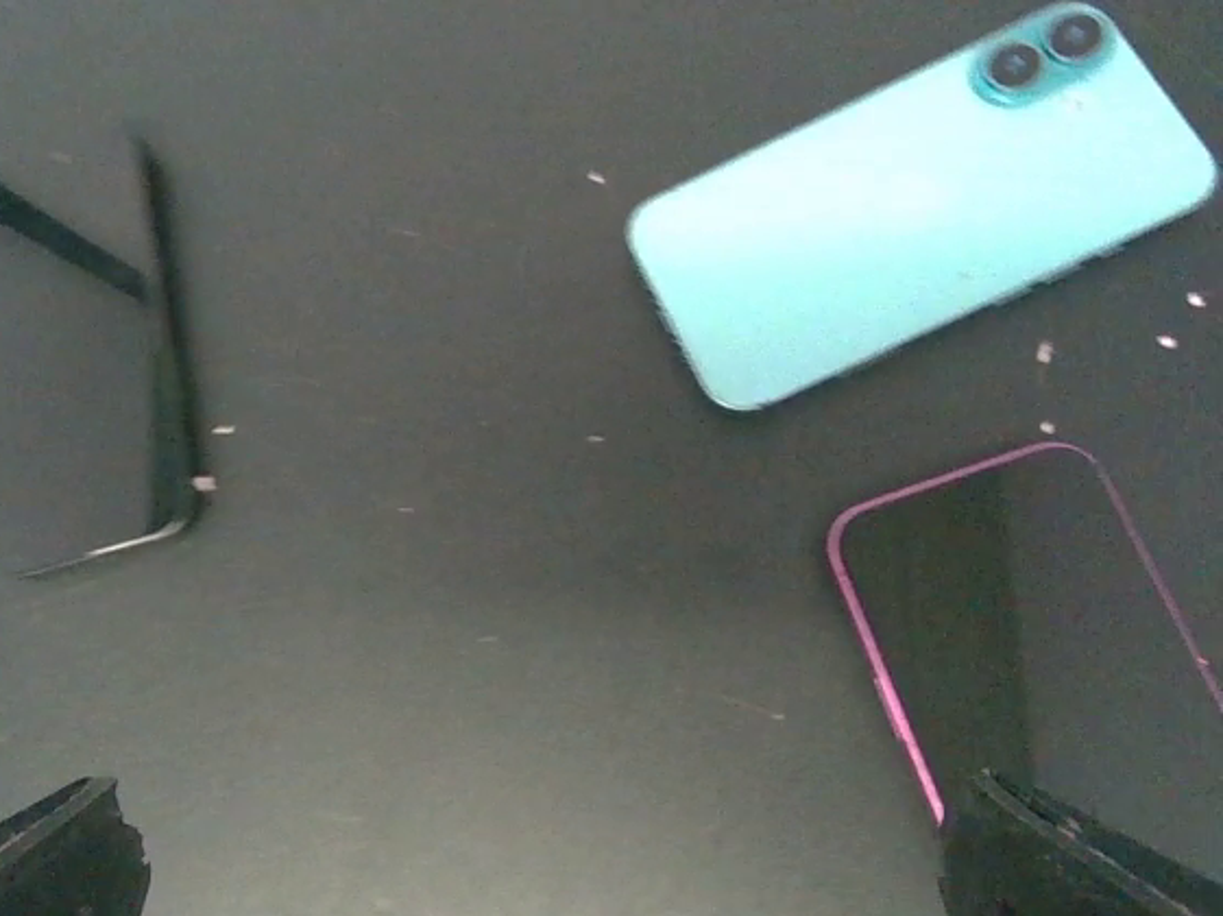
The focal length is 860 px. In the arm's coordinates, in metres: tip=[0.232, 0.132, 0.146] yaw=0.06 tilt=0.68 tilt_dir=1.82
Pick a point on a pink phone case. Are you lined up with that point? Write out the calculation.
Pink phone case: pixel (886, 688)
Where the gripper would land if lowered vertically: (614, 758)
Gap right in the picture ≈ 0.068 m
Gap up in the picture ≈ 0.018 m
Picture right, in the arm's axes = (cos(yaw), sin(yaw)) = (cos(0.06), sin(0.06)) = (0.998, 0.060)
Picture up, in the arm's axes = (-sin(yaw), cos(yaw)) = (-0.060, 0.998)
Move = gap right × picture right + gap up × picture up = 0.068 × (0.998, 0.060) + 0.018 × (-0.060, 0.998) = (0.067, 0.022) m
Target = tip + move = (0.232, 0.132) + (0.067, 0.022) = (0.299, 0.154) m
Length of the move = √(0.067² + 0.022²) = 0.071 m
Lined up (within 0.02 m)? 0.071 ≥ 0.02, so no
